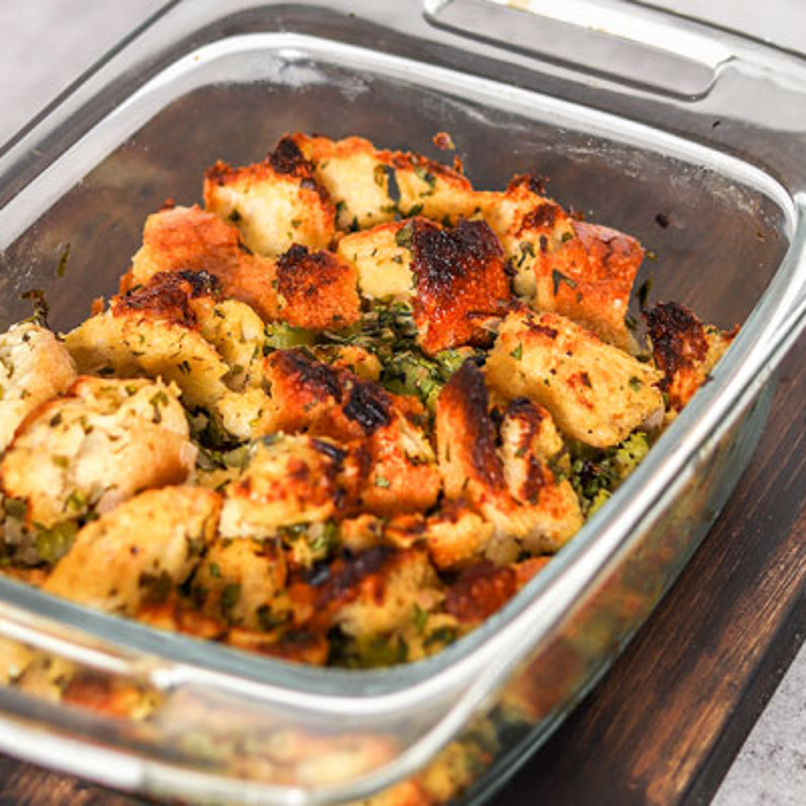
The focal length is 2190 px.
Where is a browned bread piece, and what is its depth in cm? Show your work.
Pixel: (504, 468)
Endpoints: (454, 375), (549, 551)
Span in pixels = sqrt((549 - 454)^2 + (551 - 375)^2) = 200 px
Physical span: about 4.0 cm
Distance = focal length * physical span / span in pixels = 2190 * 4.0 / 200 = 43.8 cm
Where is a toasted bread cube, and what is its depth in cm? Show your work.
Pixel: (180, 343)
Endpoints: (89, 317), (254, 369)
Span in pixels = sqrt((254 - 89)^2 + (369 - 317)^2) = 173 px
Physical span: about 3.7 cm
Distance = focal length * physical span / span in pixels = 2190 * 3.7 / 173 = 46.8 cm
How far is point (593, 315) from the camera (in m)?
0.48
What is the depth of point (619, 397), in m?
0.46
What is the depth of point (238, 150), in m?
0.54
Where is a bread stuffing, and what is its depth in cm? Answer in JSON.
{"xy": [307, 412], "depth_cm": 44.7}
